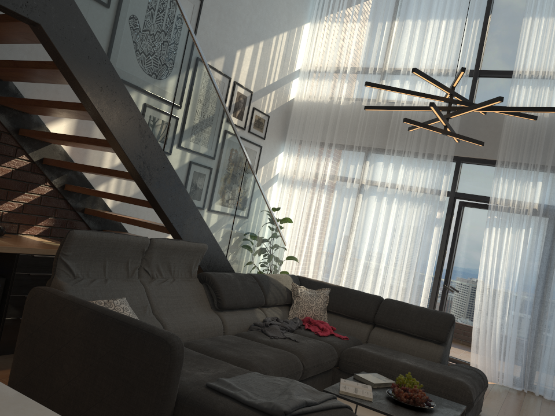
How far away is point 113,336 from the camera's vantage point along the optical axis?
2417 millimetres

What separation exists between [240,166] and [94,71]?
1.74 meters

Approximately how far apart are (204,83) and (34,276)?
185cm

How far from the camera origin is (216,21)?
5.67 m

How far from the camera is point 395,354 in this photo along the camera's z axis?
4.10 meters

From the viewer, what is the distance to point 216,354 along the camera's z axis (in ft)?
10.2

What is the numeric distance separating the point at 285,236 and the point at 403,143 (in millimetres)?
1991

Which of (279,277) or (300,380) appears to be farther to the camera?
(279,277)

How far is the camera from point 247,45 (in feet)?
20.5

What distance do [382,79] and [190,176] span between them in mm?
3845

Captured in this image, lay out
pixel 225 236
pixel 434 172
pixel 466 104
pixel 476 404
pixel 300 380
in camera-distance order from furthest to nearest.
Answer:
pixel 434 172
pixel 225 236
pixel 476 404
pixel 300 380
pixel 466 104

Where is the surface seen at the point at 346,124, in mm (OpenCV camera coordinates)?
(929, -1124, 6870)

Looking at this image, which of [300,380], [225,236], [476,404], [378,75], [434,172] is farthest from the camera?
[378,75]

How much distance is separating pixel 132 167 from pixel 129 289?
793 millimetres

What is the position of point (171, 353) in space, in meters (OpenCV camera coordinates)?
(-0.47, 0.64, 2.27)

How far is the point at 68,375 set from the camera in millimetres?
2521

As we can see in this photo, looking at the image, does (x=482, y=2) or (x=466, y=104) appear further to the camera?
(x=482, y=2)

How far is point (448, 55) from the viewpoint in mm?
6320

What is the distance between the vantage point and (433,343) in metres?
4.40

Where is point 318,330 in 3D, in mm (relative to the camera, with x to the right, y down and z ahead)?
(347, 1031, 4343)

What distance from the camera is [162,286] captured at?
3.52 metres

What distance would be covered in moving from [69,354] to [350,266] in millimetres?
4457

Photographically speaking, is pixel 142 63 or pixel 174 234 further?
pixel 174 234
